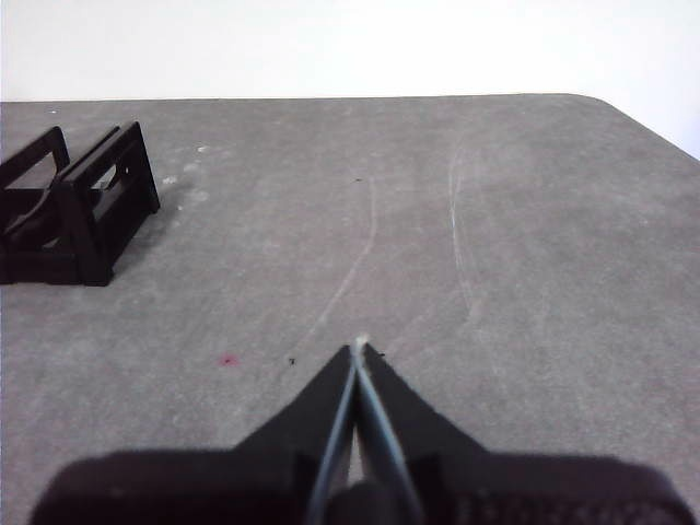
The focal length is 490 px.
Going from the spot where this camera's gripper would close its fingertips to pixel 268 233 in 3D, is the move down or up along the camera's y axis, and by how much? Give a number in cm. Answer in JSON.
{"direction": "up", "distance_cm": 4.9}

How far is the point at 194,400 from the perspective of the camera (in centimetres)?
26.8

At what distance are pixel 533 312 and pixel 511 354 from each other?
4.6 centimetres

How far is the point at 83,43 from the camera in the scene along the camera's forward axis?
654mm

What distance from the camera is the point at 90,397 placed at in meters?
0.269

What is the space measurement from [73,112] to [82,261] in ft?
1.394

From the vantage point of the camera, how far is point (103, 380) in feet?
0.918

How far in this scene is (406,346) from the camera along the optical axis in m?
0.304

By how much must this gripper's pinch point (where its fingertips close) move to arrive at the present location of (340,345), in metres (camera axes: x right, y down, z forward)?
(-0.011, 0.026, 0.170)

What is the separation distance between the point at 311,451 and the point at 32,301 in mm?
336

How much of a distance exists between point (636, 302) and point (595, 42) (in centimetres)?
50.3

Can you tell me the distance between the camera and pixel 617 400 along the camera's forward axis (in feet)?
0.886

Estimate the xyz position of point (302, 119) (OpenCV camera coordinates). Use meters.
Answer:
(-0.073, -0.184, 0.642)

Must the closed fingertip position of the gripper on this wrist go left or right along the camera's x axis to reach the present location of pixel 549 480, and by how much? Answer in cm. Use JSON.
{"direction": "right", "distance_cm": 2.1}

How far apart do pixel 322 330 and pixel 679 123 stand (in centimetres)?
72.7

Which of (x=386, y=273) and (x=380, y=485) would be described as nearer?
(x=380, y=485)

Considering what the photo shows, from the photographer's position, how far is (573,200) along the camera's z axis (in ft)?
1.511

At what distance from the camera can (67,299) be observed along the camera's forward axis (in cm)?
33.9

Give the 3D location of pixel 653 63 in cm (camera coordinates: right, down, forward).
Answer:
(42.1, -28.2, 70.7)

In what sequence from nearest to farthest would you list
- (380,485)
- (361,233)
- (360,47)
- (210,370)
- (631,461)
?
(380,485)
(631,461)
(210,370)
(361,233)
(360,47)

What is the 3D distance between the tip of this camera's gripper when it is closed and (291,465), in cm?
7.9

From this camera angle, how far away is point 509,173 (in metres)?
0.509

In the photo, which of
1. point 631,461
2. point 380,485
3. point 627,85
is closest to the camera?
point 380,485

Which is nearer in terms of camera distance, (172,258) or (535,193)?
(172,258)

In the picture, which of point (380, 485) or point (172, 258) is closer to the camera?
point (380, 485)

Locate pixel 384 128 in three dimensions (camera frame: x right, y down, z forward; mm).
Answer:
(32, -166, 617)

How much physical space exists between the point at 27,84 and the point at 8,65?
0.032 metres
